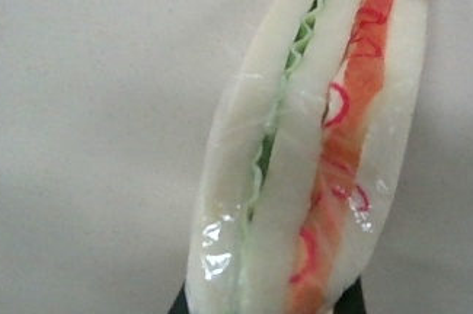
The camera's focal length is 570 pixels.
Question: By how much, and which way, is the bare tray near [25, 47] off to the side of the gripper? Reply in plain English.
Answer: The left/right displacement of the bare tray near [25, 47] relative to the tool tip is 93 mm to the left.

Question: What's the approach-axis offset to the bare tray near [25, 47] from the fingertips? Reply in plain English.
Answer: In the gripper's forward direction, the gap from the tips to the bare tray near [25, 47] measures 50 mm.

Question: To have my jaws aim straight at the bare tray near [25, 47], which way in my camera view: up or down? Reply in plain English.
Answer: To face the bare tray near [25, 47] head-on, the arm should shift in its camera frame up.

